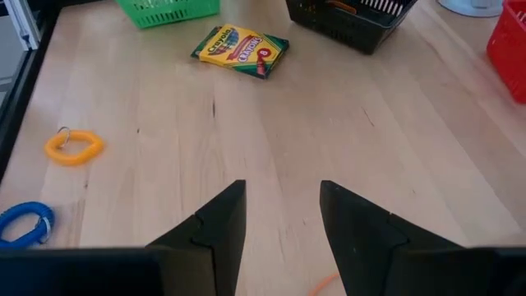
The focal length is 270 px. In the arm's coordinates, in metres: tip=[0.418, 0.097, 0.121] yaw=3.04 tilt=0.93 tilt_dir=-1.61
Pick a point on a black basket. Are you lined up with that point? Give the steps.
Black basket: pixel (362, 27)
Going straight down, the gripper lands at: (288, 256)
Offset right in the picture ≈ 0.098 m
Offset up in the picture ≈ 0.239 m
Picture right, in the arm's axes = (cos(yaw), sin(yaw)) = (cos(3.04), sin(3.04)) = (-0.995, 0.101)
Picture up, in the arm's axes = (-sin(yaw), cos(yaw)) = (-0.101, -0.995)
Move = offset right * picture right + offset up * picture up = 0.098 * (-0.995, 0.101) + 0.239 * (-0.101, -0.995) = (-0.122, -0.228) m
New position = tip + move = (0.418, 0.097) + (-0.122, -0.228) = (0.296, -0.131) m
Length of the move = sqrt((-0.122)^2 + (-0.228)^2) = 0.259 m
Lined up (within 0.02 m)? 0.259 >= 0.02, so no
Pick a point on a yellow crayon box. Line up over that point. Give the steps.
Yellow crayon box: pixel (243, 50)
Going straight down, the gripper lands at: (288, 256)
Offset right in the picture ≈ -0.045 m
Offset up in the picture ≈ 0.247 m
Picture right, in the arm's axes = (cos(yaw), sin(yaw)) = (cos(3.04), sin(3.04)) = (-0.995, 0.101)
Picture up, in the arm's axes = (-sin(yaw), cos(yaw)) = (-0.101, -0.995)
Move = offset right * picture right + offset up * picture up = -0.045 * (-0.995, 0.101) + 0.247 * (-0.101, -0.995) = (0.020, -0.250) m
New position = tip + move = (0.418, 0.097) + (0.020, -0.250) = (0.438, -0.153) m
Length of the move = sqrt(0.020^2 + (-0.250)^2) = 0.251 m
Already lined up (within 0.02 m)? 0.251 >= 0.02, so no
